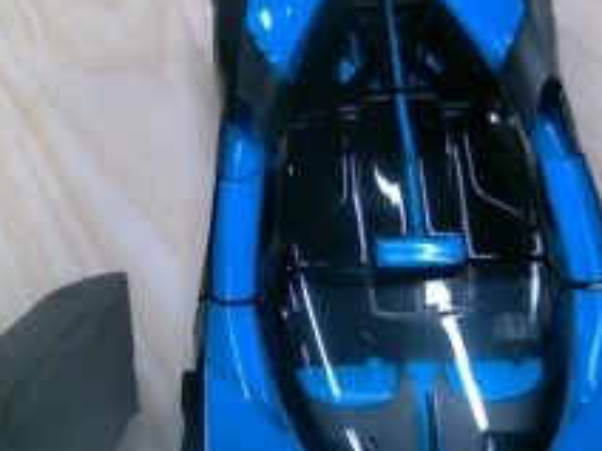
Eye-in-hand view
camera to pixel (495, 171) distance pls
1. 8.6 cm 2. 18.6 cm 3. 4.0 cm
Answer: 1.
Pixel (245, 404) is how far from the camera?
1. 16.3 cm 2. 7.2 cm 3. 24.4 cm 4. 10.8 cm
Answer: 2.
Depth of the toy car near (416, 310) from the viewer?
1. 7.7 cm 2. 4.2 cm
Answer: 1.
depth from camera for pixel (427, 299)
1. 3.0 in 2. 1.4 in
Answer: 1.
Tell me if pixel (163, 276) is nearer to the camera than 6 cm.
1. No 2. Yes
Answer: 1.
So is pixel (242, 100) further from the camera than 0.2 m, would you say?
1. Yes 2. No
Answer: 2.
